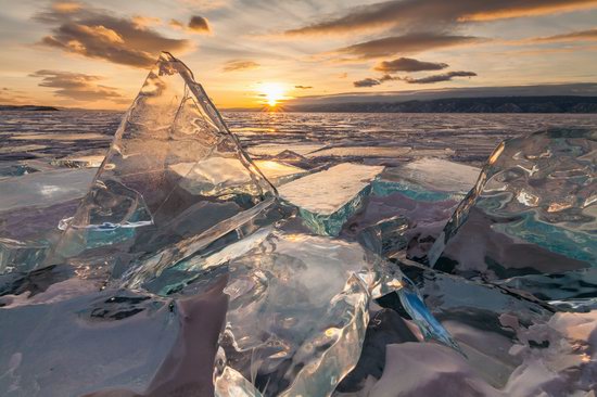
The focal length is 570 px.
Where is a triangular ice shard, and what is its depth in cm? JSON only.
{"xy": [157, 178], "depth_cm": 200.3}
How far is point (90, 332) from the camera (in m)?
1.42
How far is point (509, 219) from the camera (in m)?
1.81
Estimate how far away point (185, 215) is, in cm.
192.9
